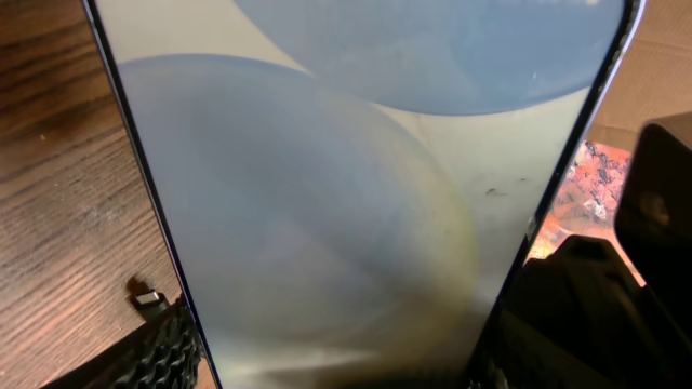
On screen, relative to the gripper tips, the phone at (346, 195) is higher.
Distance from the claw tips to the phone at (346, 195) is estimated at 1.8 inches.
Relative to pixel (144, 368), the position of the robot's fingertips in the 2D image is higher.
